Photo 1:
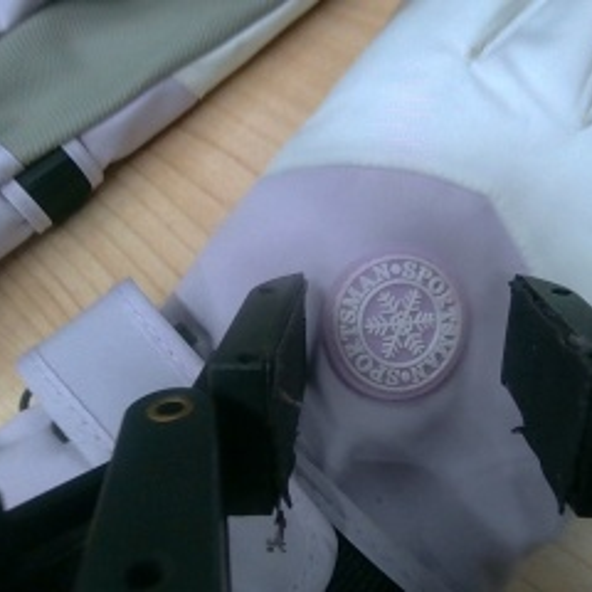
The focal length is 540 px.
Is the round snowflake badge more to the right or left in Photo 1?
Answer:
Right
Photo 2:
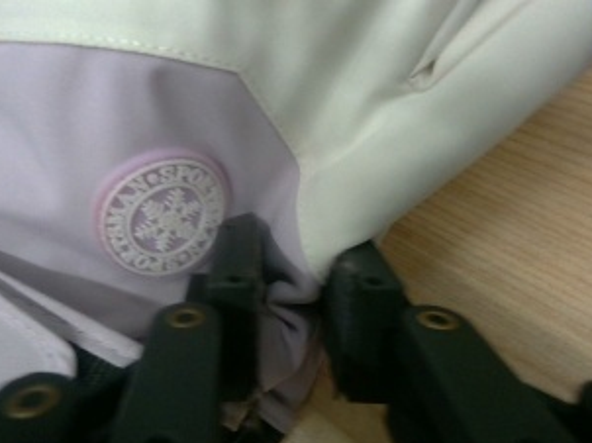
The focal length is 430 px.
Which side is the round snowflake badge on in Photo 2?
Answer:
Left
